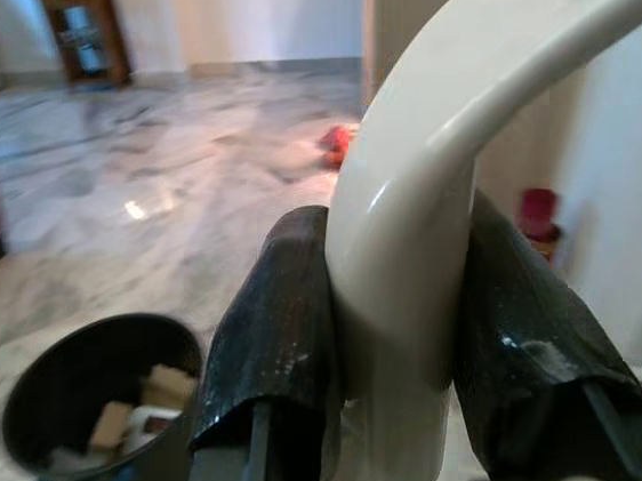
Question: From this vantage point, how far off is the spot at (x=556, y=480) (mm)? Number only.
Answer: 86

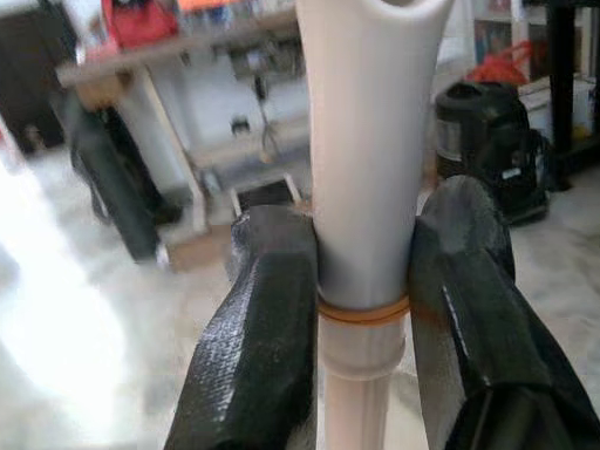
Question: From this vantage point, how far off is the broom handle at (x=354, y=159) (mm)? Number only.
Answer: 77

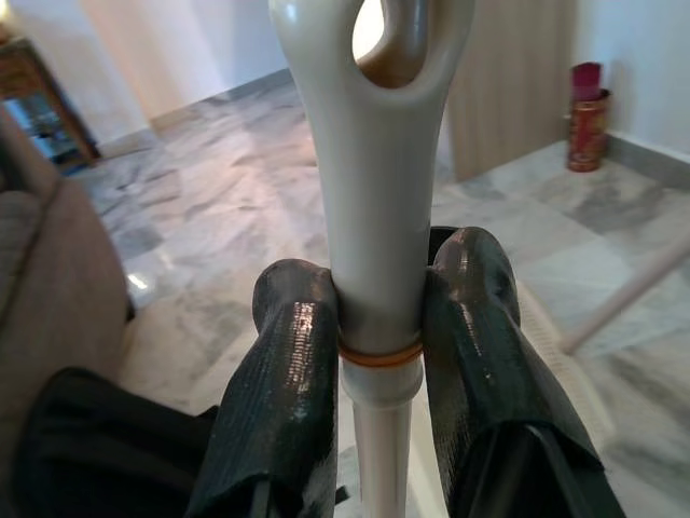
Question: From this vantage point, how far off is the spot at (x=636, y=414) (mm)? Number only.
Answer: 825

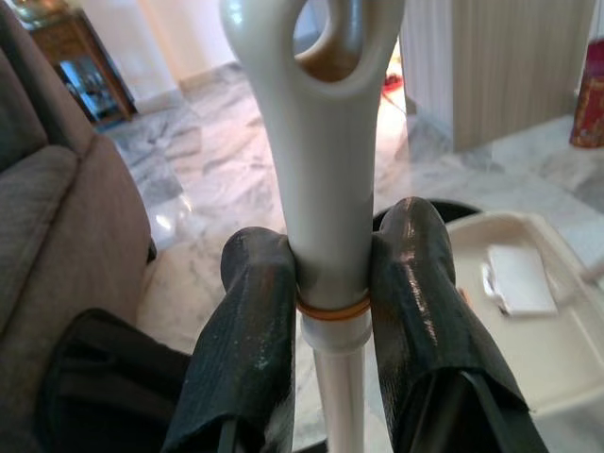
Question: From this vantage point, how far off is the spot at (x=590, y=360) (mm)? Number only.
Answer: 448

